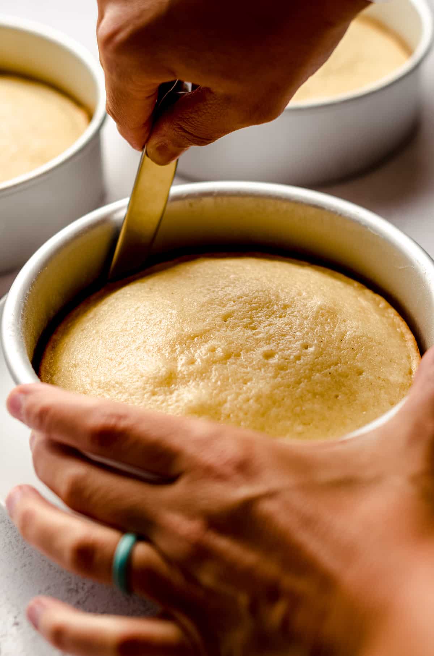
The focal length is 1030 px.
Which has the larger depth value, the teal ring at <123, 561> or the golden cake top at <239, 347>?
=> The golden cake top
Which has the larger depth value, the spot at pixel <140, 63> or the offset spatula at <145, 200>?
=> The offset spatula at <145, 200>
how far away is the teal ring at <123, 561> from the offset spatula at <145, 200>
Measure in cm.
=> About 20.1 cm
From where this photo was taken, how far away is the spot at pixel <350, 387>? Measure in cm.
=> About 47.0 cm
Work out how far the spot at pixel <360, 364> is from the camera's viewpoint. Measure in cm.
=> About 48.1 cm
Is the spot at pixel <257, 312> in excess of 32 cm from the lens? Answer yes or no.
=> Yes
